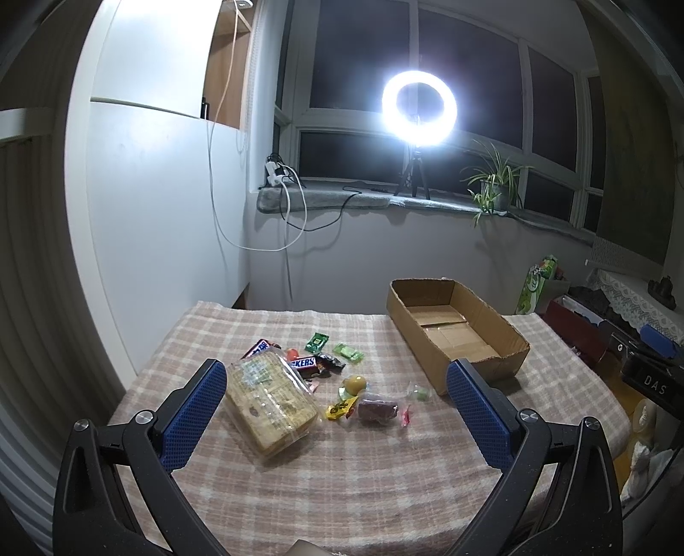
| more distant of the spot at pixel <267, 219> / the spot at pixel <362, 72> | the spot at pixel <362, 72> |
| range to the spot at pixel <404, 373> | 37 cm |
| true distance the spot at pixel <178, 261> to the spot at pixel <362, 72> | 150 cm |
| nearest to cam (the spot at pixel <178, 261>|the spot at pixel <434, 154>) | the spot at pixel <178, 261> |
